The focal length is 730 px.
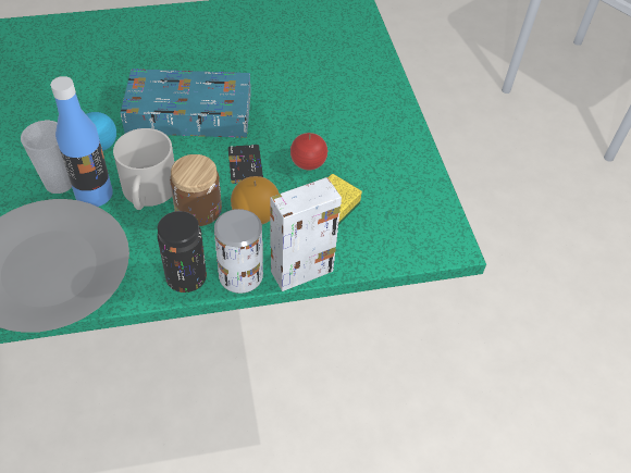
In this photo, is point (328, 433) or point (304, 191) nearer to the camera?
point (304, 191)

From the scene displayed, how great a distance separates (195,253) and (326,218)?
0.620 ft

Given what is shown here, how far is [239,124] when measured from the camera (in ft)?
4.08

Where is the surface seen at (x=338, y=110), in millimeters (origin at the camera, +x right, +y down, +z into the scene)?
(42, -230, 1324)

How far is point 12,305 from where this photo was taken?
1034mm

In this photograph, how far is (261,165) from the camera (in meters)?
1.23

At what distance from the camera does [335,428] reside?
1595mm

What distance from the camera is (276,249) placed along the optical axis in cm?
102.4

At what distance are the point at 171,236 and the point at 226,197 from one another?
0.739ft

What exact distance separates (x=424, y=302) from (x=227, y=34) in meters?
0.81

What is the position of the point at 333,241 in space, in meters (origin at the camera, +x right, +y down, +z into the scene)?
(0.026, 0.008, 1.042)

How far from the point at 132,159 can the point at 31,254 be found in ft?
0.73

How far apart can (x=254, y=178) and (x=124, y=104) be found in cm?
29.2

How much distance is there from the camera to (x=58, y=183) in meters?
1.15

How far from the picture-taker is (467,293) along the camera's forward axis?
6.007ft

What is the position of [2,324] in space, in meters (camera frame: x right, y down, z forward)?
(-0.434, 0.122, 0.999)

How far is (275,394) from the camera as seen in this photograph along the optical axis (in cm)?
163.8

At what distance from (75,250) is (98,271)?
0.187 ft

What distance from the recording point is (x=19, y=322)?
39.65 inches
